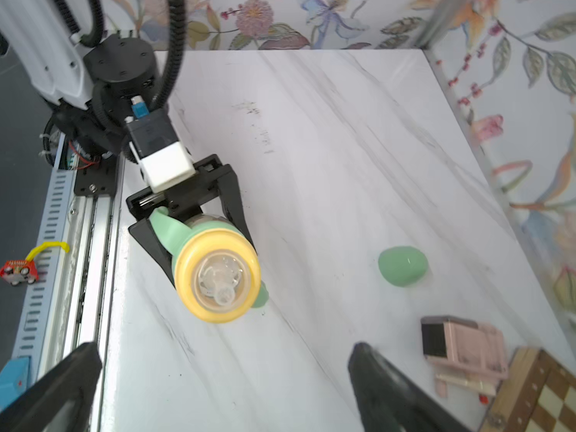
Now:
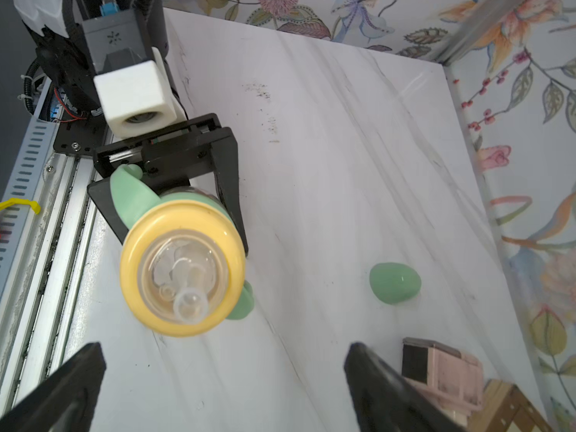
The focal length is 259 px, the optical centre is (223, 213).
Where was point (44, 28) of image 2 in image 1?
[60, 99]
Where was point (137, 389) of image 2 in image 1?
[173, 397]
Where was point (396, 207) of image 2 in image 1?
[395, 193]
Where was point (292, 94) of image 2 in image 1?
[280, 106]
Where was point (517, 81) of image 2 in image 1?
[496, 52]
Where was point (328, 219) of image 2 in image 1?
[330, 215]
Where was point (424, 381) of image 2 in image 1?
[444, 355]
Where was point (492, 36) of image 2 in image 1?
[465, 15]
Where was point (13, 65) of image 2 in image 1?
[29, 126]
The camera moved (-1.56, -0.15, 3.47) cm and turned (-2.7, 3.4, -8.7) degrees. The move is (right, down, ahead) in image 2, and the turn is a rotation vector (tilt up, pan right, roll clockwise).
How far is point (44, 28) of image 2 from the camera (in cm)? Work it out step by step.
Match in image 1: (60, 99)
Lens distortion: small, but non-square pixels can throw off triangulation
Estimated depth ≈ 25.7 cm
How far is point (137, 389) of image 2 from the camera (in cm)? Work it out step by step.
Match in image 1: (173, 397)
Lens distortion: small, but non-square pixels can throw off triangulation
Estimated depth ≈ 32.3 cm
